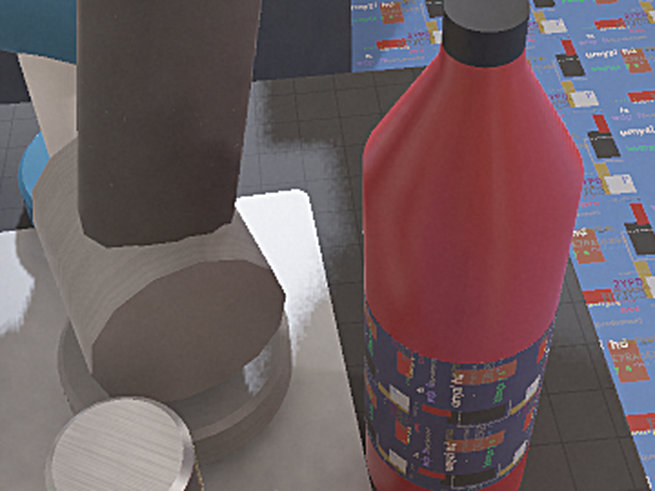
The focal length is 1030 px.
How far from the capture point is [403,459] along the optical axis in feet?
1.730

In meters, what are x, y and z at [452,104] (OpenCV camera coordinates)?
(0.045, -0.051, 0.372)

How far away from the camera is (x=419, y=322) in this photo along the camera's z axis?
0.435 m

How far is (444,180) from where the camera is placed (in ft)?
1.253

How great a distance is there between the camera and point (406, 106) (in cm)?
39.2

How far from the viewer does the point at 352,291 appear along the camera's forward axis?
0.669m

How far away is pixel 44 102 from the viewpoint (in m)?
0.626

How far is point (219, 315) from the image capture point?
0.517 metres

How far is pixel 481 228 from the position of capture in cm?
38.6

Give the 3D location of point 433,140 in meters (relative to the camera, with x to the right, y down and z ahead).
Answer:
(0.039, -0.039, 0.380)

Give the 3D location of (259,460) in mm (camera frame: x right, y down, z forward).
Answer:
(-39, 121, 593)

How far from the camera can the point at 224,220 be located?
0.508 m
